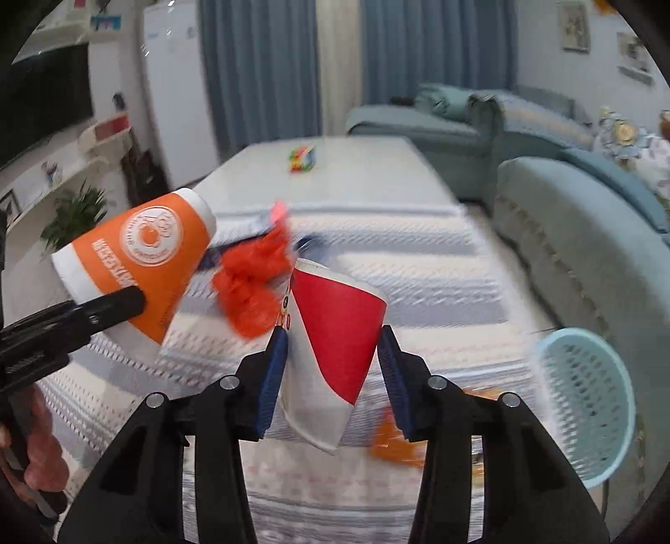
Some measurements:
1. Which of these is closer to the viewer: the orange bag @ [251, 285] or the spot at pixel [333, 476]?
Pretty sure it's the spot at pixel [333, 476].
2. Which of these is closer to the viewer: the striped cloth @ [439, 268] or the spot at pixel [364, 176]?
Pretty sure it's the striped cloth @ [439, 268].
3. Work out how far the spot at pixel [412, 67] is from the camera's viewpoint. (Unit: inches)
It's 61.6 in away.
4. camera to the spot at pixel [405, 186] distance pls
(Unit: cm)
Close to 54.8 cm.
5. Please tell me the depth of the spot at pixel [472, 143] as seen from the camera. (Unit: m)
Maybe 1.028 m.
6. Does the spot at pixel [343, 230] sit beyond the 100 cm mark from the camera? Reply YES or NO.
NO
